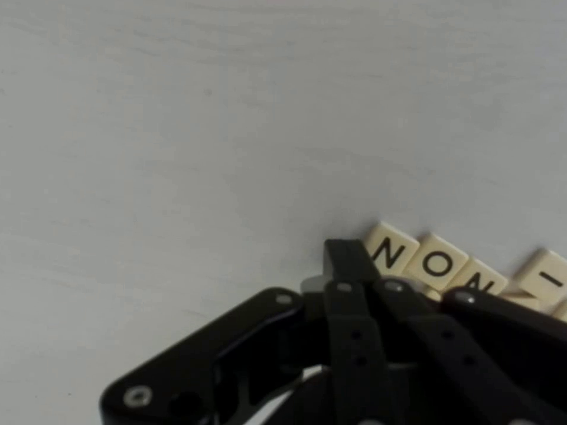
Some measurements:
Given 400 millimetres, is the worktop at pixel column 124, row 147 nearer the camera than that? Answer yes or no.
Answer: yes
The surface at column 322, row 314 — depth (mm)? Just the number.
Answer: 123
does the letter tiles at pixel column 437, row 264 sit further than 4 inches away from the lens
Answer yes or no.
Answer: yes
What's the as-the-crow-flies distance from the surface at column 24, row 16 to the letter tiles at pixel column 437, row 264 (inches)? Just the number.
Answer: 7.2
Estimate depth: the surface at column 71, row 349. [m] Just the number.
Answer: 0.204
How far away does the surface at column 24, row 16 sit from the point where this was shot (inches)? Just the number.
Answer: 6.2
